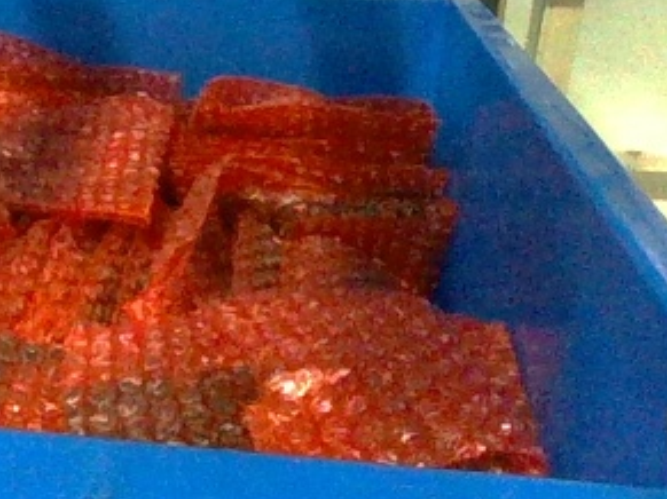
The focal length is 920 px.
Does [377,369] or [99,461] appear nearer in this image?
[99,461]

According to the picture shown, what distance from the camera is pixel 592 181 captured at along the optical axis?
0.934 ft

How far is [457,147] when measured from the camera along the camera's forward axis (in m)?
0.49

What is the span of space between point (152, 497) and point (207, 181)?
30.6 cm

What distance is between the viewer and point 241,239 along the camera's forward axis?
1.480 ft

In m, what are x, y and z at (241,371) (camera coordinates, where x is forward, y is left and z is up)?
(0.300, 0.030, -0.040)

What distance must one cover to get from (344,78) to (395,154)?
4.01 inches

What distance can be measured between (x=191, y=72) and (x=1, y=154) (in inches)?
6.17

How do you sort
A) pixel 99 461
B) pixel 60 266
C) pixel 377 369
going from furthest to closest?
pixel 60 266 > pixel 377 369 > pixel 99 461

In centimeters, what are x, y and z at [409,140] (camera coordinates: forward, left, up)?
(50.7, -4.0, 5.9)

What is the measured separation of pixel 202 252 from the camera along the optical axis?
1.296 ft

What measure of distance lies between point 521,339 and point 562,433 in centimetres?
6.0

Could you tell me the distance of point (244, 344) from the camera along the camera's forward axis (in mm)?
310

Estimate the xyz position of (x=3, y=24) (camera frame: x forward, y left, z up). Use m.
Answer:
(0.563, 0.212, 0.145)

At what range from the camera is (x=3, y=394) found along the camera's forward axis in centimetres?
29.1

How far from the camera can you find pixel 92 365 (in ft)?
1.02

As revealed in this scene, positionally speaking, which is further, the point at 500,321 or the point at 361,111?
the point at 361,111

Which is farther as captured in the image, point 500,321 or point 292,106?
point 292,106

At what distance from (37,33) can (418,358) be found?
0.38m

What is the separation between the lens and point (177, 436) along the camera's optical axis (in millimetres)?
275

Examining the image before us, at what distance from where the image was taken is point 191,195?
0.44 metres

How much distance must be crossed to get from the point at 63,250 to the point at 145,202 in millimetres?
53

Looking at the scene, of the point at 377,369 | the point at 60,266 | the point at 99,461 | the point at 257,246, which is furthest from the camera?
the point at 257,246
